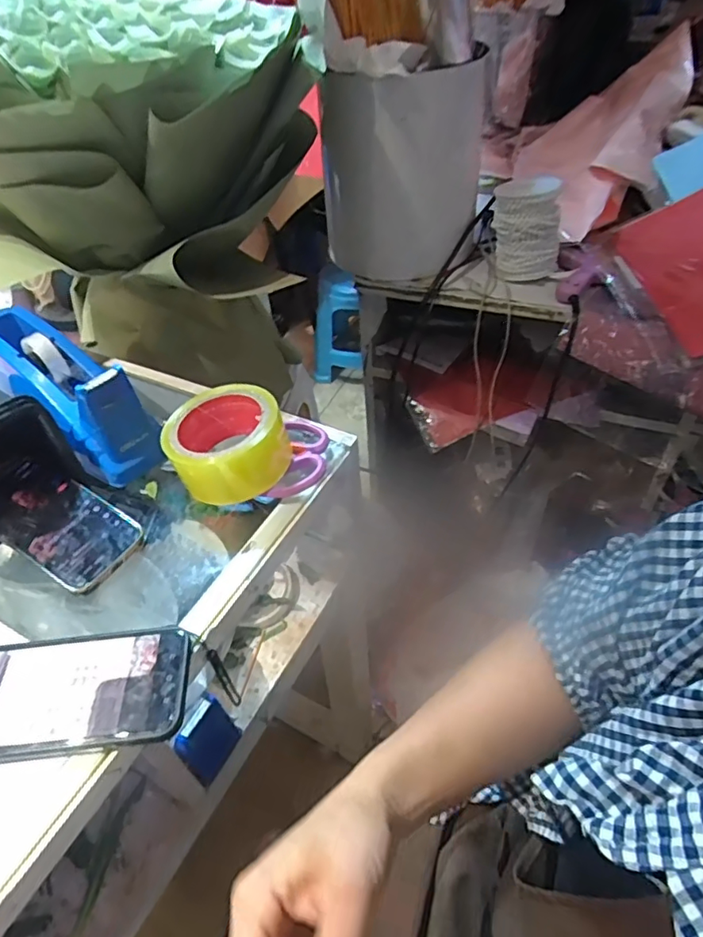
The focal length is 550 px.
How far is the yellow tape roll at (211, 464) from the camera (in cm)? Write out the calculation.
Endpoints: (160, 446), (291, 446)
Physical size ~ 11.8 cm
Size in the image = 291 - 160 = 131 px
Depth = focal length * physical size / size in the image = 550 * 11.8 / 131 = 49.5 cm
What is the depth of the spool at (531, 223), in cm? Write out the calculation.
Endpoints: (527, 179), (525, 283)
Physical size ~ 14.6 cm
Size in the image = sqrt((527 - 525)**2 + (283 - 179)**2) = 104 px
Depth = focal length * physical size / size in the image = 550 * 14.6 / 104 = 77.2 cm
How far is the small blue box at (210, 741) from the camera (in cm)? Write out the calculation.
Endpoints: (227, 714), (187, 769)
Physical size ~ 5.8 cm
Size in the image = sqrt((227 - 187)**2 + (769 - 714)**2) = 68 px
Depth = focal length * physical size / size in the image = 550 * 5.8 / 68 = 46.9 cm
